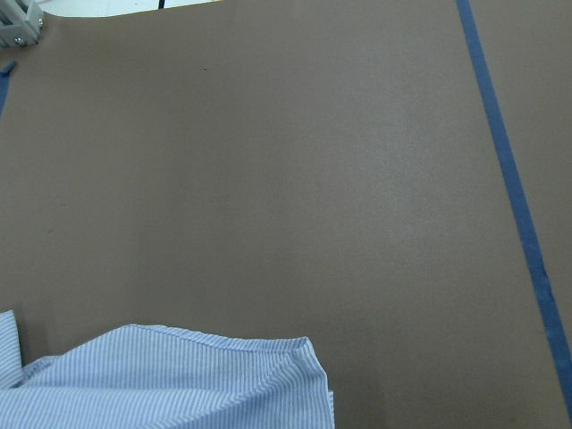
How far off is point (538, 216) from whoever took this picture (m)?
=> 0.259 m.
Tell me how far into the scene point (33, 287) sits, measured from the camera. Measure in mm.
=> 281 mm.
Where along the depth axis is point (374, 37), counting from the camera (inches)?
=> 13.2 in.
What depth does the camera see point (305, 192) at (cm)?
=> 28.6 cm.
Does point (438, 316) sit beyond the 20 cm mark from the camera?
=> Yep.
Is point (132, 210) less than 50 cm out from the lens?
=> Yep.
